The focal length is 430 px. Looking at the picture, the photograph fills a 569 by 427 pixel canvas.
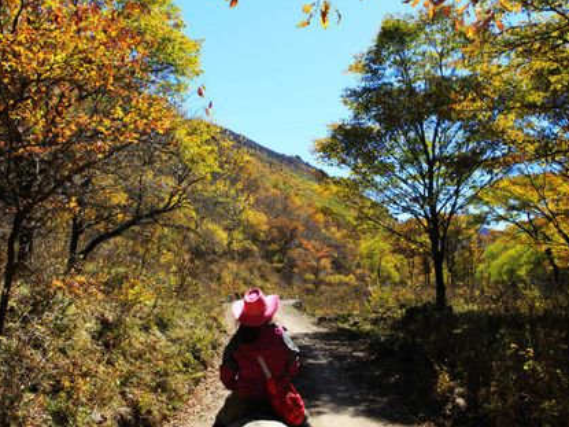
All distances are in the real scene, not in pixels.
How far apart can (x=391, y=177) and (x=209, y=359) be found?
28.5 ft

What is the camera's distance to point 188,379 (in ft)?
35.9

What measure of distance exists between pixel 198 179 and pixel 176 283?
4431 millimetres

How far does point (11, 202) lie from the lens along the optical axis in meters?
7.82

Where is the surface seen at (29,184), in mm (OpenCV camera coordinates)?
(-4537, -526, 7973)

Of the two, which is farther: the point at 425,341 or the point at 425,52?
the point at 425,52

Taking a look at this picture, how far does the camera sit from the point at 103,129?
7.45 meters

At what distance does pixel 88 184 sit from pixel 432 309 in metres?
11.8

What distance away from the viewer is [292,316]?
28068 millimetres

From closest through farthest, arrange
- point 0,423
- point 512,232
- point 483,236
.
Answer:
1. point 0,423
2. point 512,232
3. point 483,236

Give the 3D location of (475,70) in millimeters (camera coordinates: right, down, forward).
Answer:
(5576, -4166, 12106)

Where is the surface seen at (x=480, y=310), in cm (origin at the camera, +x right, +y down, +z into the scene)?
(607, 300, 1310)

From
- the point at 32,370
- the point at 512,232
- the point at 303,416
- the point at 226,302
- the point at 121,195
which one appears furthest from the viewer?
the point at 226,302

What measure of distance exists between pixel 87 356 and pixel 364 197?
10.7 metres

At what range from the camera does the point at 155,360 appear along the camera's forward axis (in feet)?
34.6

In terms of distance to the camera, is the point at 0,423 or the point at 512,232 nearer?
the point at 0,423

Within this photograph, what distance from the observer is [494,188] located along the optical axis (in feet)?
51.0

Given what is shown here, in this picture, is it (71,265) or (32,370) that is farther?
(71,265)

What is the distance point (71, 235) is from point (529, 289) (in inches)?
644

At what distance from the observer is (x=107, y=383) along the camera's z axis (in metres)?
8.23

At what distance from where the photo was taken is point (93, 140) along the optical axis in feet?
25.3

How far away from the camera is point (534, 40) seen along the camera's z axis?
841 cm

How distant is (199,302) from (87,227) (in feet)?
22.1
